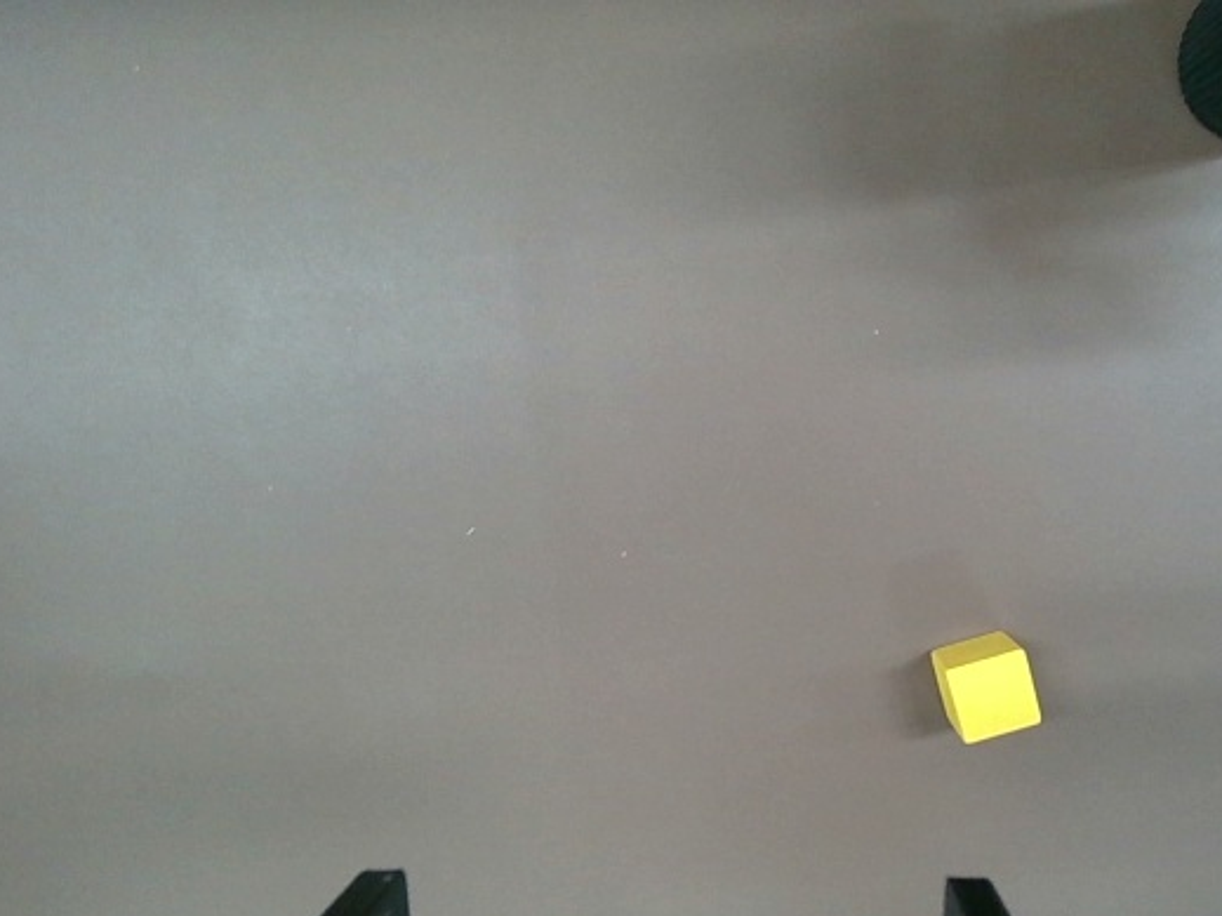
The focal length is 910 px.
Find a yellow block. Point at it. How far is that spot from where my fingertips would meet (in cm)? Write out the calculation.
Where the fingertips would meet: at (685, 900), depth: about 16.4 cm
Yellow block: at (983, 672), depth: about 54.2 cm
Ahead = object depth - fingertip depth = 54.2 - 16.4 = 37.8 cm
Right of the fingertips: about 15.2 cm
Down from the fingertips: about 0.2 cm
Distance = sqrt(ahead^2 + right^2 + down^2) = sqrt(37.8^2 + 15.2^2 + 0.2^2) = 40.7 cm
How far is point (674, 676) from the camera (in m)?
0.598
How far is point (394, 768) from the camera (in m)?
0.612
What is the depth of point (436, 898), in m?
0.629
